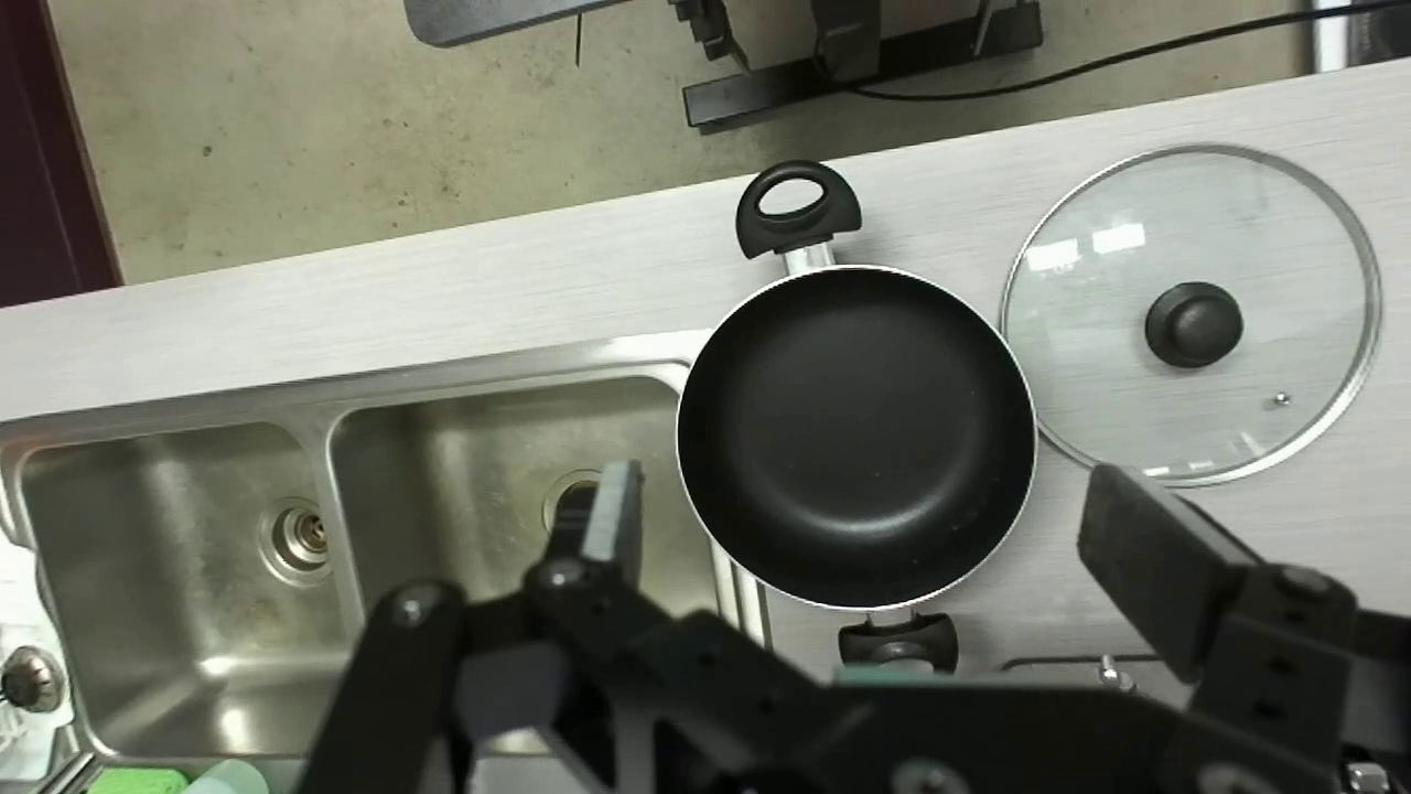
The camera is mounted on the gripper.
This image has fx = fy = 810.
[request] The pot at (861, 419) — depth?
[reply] 668 mm.
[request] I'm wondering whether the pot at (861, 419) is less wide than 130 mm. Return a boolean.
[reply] false
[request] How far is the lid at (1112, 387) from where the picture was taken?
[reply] Somewhere near 620 mm.
